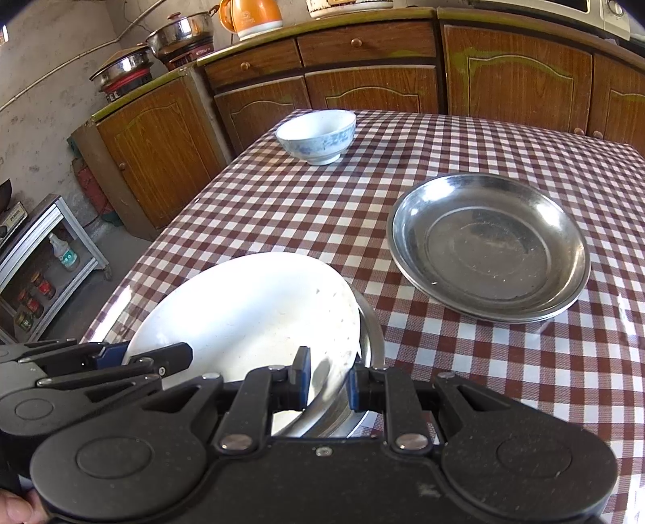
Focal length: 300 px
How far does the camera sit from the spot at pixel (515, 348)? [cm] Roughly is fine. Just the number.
21
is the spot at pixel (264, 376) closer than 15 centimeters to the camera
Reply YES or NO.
YES
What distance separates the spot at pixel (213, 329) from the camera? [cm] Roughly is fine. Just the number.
19
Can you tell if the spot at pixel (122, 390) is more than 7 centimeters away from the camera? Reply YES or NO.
YES
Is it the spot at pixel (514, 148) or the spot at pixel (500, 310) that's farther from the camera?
spot at pixel (514, 148)
